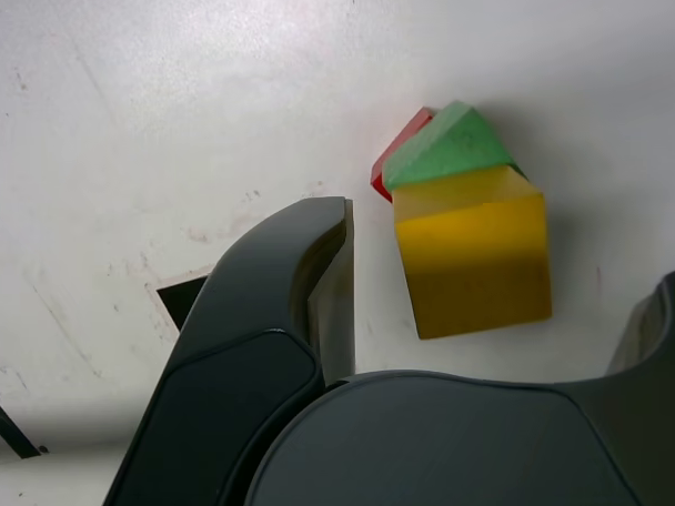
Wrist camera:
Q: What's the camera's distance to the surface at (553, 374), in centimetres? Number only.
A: 28
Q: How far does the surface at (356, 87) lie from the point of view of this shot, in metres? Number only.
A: 0.22
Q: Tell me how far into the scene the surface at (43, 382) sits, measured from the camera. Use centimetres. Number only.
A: 31
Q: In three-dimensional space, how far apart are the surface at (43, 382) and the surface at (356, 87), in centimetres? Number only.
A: 30
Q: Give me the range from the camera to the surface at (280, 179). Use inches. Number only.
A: 9
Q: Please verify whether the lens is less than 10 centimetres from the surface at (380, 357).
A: no
